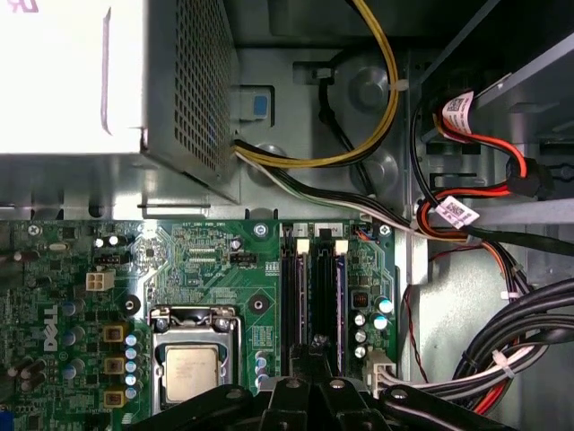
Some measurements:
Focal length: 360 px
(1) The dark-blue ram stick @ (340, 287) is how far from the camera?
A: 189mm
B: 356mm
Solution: A
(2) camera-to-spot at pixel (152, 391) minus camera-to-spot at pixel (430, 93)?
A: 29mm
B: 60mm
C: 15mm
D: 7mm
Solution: A
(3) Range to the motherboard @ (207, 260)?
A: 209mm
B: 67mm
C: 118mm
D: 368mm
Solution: A
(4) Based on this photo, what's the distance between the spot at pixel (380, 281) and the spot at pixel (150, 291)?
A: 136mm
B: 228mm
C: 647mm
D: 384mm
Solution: A
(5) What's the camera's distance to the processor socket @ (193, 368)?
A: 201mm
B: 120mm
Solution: A
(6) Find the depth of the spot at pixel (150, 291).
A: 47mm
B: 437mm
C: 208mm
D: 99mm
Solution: C
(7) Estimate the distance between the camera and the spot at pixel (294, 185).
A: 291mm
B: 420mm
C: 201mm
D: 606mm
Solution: C
